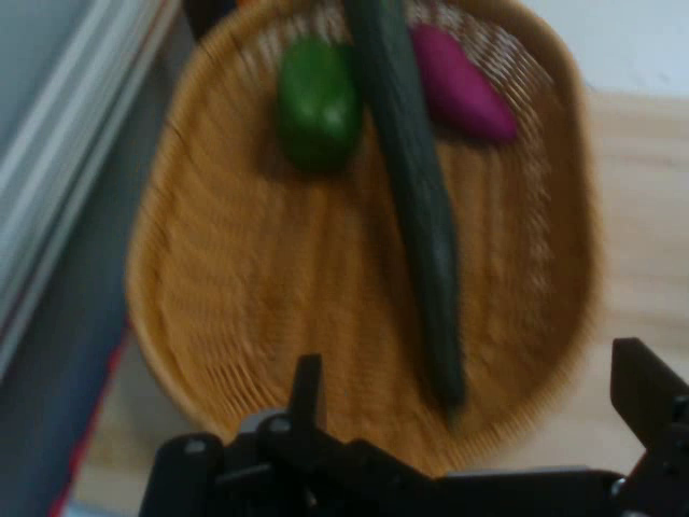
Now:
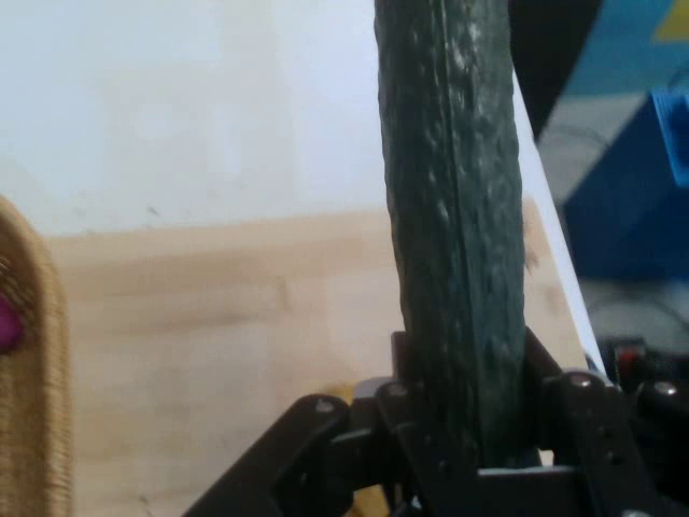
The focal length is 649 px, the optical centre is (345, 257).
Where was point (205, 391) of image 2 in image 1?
[644, 202]
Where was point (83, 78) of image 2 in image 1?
out of view
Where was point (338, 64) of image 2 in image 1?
out of view
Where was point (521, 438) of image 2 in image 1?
out of view
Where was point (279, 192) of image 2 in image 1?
out of view
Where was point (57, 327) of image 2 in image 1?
[583, 91]
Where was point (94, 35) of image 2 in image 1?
out of view
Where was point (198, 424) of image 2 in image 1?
[638, 224]
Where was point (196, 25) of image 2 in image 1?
out of view
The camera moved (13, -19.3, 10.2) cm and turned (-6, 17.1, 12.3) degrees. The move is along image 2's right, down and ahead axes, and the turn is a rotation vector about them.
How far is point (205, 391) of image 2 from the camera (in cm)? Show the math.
In image 1: (644, 202)
Lens distortion: small
Corrected for the turn = (644, 202) rotated by (6, -17.1, -12.3) degrees = (413, 101)
Shift in y = 101 − 391 = -290 px
Pixels from centre = 101 − 257 = -156 px
Depth = (focal length × move down − pixels from centre × move ahead) / shift = (649 × (-19.3) − (-156) × 10.2) / (-290) = (-12525.7 − (-1591.2)) / (-290) = -10934.5 / (-290) = 37.7 cm
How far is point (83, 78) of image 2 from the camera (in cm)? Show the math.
In image 1: out of view, so can't triangulate
Estimated depth ≈ 48.6 cm
